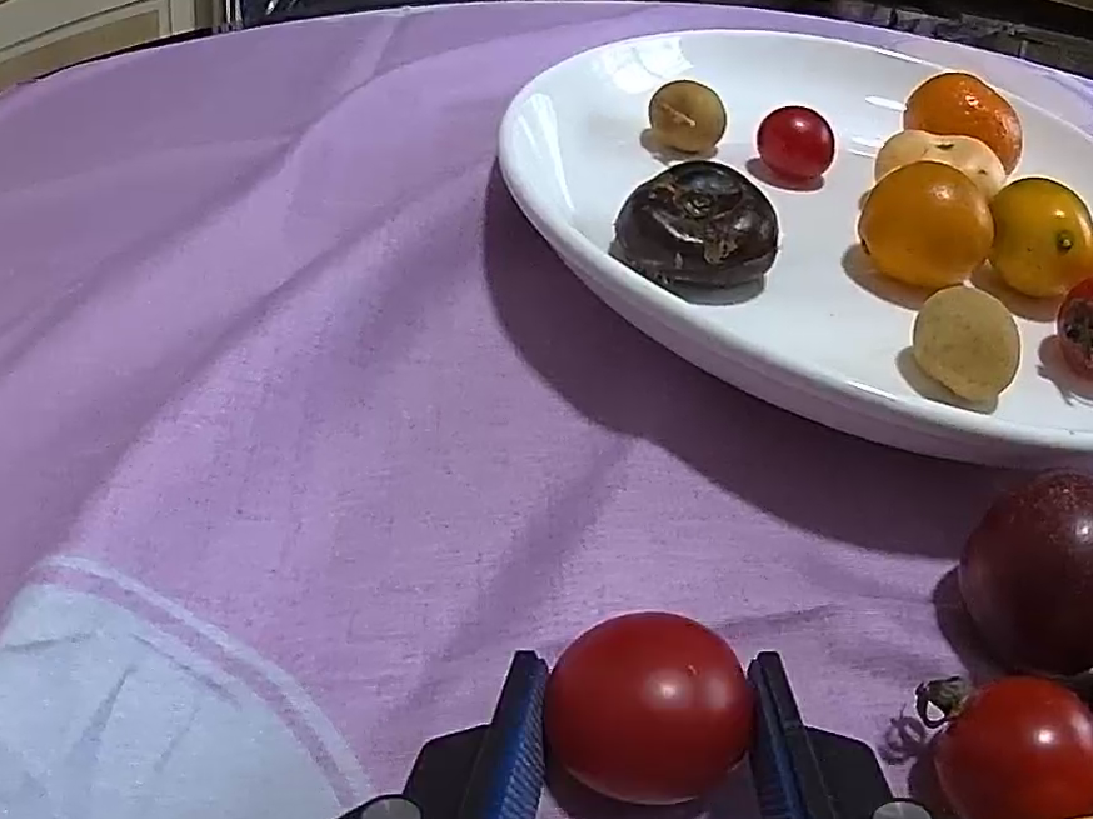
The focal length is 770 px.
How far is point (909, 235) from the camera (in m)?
0.20
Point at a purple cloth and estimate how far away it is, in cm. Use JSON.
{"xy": [315, 306], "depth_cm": 17.8}
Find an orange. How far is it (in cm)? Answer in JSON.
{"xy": [954, 104], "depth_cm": 24.4}
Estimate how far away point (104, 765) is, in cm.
10.8
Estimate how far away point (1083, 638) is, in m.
0.12
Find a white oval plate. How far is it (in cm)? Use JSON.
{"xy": [843, 380], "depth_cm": 14.1}
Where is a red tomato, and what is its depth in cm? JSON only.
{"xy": [648, 713], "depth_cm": 10.8}
